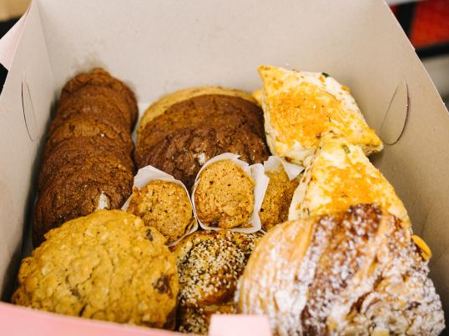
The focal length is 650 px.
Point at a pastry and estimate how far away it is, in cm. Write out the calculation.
Pixel: (344, 286)
Endpoints: (245, 268), (439, 301)
Apparent size = √((439 - 245)² + (301 - 268)²) = 197 px
Physical size ≈ 10.7 cm
Distance = focal length × physical size / apparent size = 650 × 10.7 / 197 = 35.3 cm
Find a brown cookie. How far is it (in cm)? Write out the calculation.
Pixel: (200, 151)
Endpoints: (135, 159), (264, 141)
Apparent size = √((264 - 135)² + (159 - 141)²) = 130 px
Physical size ≈ 9.8 cm
Distance = focal length × physical size / apparent size = 650 × 9.8 / 130 = 49.0 cm
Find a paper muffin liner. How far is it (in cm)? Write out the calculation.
Pixel: (258, 191)
Endpoints: (231, 153), (247, 233)
Apparent size = √((247 - 231)² + (233 - 153)²) = 82 px
Physical size ≈ 5.8 cm
Distance = focal length × physical size / apparent size = 650 × 5.8 / 82 = 46.0 cm
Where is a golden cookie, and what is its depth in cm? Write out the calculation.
Pixel: (103, 272)
Endpoints: (22, 265), (177, 277)
Apparent size = √((177 - 22)² + (277 - 265)²) = 155 px
Physical size ≈ 9.3 cm
Distance = focal length × physical size / apparent size = 650 × 9.3 / 155 = 39.0 cm
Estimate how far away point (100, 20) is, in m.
0.54
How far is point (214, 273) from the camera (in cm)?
40.9
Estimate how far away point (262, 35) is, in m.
0.55
